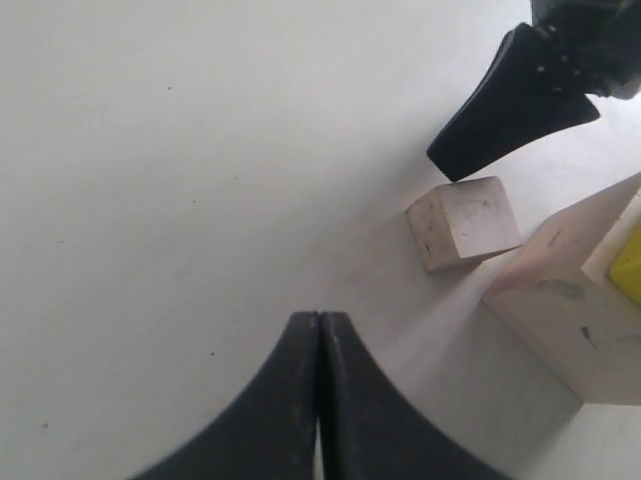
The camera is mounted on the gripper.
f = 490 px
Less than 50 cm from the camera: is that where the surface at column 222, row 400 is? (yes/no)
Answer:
yes
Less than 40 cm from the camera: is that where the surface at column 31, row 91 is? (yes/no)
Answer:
yes
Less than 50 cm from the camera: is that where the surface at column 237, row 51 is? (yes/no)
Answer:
yes
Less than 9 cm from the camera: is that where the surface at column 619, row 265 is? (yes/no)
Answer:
no
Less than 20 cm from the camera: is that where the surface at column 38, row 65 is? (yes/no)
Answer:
no
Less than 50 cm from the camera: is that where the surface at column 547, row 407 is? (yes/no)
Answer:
yes
